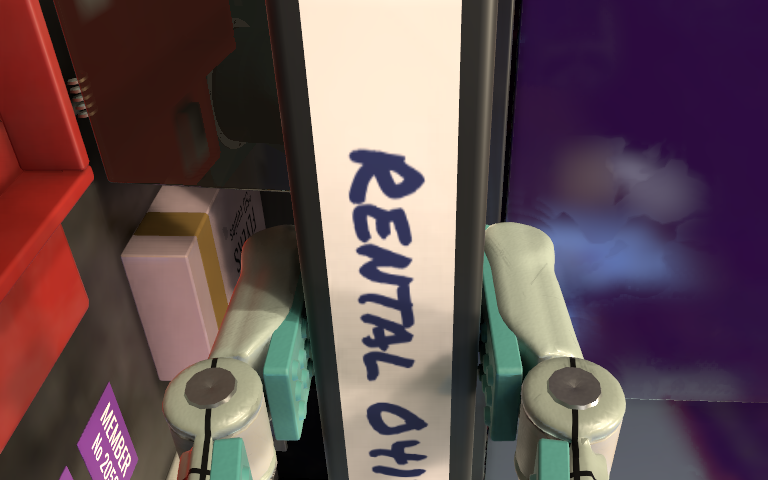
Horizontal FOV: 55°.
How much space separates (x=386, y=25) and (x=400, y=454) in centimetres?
7.2

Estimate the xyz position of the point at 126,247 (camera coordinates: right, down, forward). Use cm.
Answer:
(-18.7, 0.5, 53.1)

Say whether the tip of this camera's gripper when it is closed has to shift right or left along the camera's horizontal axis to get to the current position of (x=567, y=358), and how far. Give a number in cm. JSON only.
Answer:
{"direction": "right", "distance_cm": 2.2}

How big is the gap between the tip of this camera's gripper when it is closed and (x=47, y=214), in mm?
223

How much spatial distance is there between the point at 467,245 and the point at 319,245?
0.063 feet

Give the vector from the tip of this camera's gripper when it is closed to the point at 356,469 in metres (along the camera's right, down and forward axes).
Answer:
(-0.007, 0.029, 0.004)

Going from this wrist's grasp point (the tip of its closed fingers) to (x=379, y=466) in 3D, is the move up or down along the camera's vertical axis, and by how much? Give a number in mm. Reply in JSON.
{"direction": "down", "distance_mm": 28}

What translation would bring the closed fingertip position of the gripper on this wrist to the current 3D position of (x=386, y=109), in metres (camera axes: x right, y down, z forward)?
(-0.002, -0.025, -0.036)

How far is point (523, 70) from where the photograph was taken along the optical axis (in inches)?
12.80

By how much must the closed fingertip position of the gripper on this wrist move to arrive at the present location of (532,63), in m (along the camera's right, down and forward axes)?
(0.063, -0.088, 0.203)

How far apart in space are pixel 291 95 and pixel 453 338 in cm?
4.3

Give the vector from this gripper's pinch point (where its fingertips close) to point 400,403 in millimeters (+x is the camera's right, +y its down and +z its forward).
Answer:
(0, 15, -7)

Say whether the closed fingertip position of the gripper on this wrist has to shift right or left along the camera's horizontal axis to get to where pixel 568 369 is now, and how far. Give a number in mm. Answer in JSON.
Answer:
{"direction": "right", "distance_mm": 22}

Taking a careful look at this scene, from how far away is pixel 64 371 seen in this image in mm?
451

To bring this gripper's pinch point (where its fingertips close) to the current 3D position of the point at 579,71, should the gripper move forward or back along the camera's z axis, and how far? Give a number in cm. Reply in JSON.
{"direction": "forward", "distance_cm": 20.4}

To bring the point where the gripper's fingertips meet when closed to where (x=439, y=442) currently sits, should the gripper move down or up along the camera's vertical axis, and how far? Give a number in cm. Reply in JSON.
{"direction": "down", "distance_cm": 2.3}

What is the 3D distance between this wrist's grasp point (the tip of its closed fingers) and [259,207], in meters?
0.61

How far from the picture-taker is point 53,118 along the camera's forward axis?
306 mm

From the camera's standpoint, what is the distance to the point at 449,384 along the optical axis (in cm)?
11.0

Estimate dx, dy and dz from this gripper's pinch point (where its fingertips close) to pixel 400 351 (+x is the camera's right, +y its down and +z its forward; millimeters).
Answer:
(0, 6, -13)
